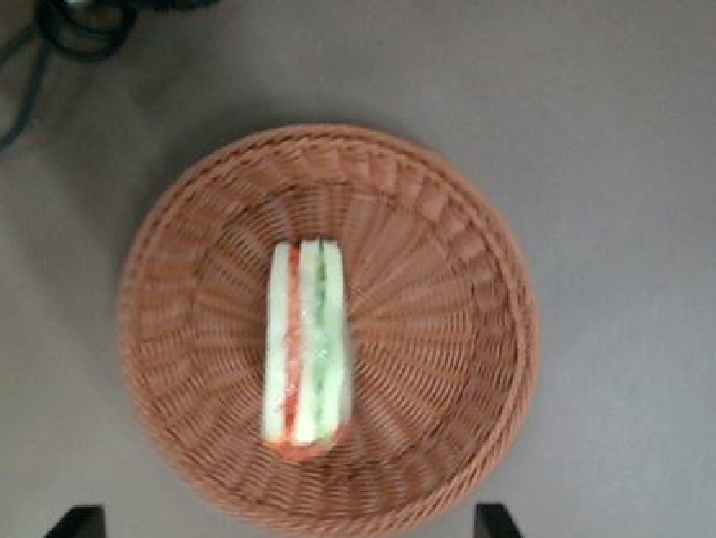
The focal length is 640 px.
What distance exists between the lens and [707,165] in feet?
1.468

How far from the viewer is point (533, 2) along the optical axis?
450 millimetres

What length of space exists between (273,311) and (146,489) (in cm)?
22.1

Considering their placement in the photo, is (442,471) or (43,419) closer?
(442,471)

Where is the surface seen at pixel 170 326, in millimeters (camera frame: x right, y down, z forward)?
(-139, 43, 470)

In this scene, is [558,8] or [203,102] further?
[203,102]

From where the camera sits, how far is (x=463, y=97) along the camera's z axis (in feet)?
1.512

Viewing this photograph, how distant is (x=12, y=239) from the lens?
0.508m

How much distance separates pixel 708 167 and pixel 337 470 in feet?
1.161

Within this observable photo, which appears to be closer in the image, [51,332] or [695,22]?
[695,22]

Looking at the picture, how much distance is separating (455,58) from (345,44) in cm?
7.9

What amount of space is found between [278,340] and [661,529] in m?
0.333

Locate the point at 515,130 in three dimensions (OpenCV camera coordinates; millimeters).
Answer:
(113, -99, 459)

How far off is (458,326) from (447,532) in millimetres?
169

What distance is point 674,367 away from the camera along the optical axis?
0.463m

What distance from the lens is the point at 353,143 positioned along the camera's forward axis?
41.9 centimetres

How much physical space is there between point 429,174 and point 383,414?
188mm

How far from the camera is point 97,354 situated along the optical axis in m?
0.510

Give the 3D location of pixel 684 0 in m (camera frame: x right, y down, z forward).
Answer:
(0.224, -0.183, 0.440)

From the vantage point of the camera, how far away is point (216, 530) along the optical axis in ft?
1.688

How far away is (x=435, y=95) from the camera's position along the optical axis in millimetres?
463
